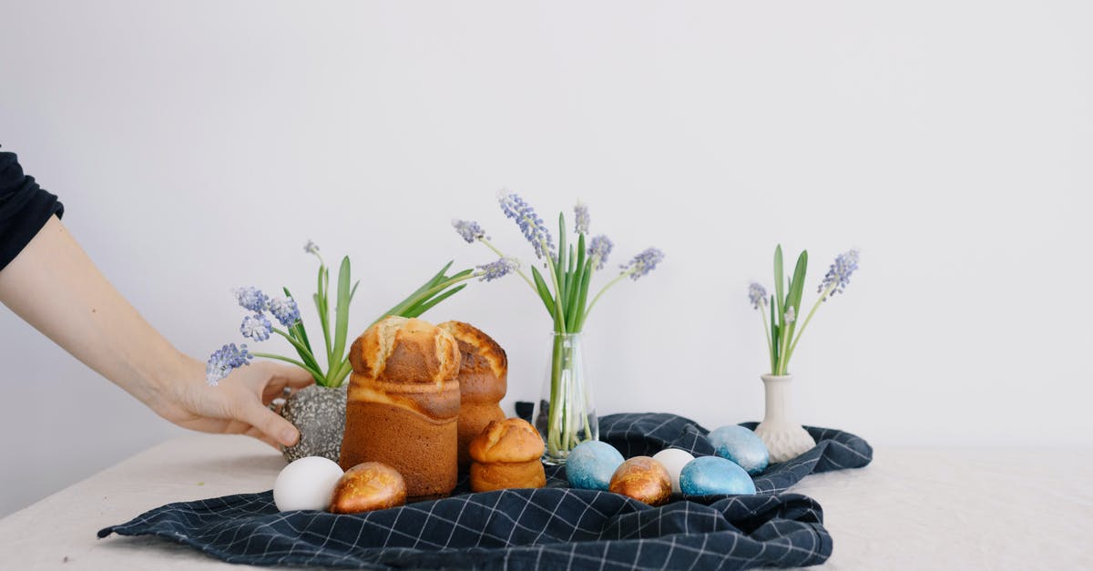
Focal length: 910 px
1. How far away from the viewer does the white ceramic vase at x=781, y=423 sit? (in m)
about 0.848 m
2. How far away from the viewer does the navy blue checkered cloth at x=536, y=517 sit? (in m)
about 0.610 m
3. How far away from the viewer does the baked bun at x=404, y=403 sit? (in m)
about 0.693 m
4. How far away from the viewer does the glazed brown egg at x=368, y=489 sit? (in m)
about 0.626 m
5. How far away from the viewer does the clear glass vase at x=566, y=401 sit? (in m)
about 0.808 m
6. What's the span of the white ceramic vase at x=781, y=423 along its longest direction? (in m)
about 0.079 m
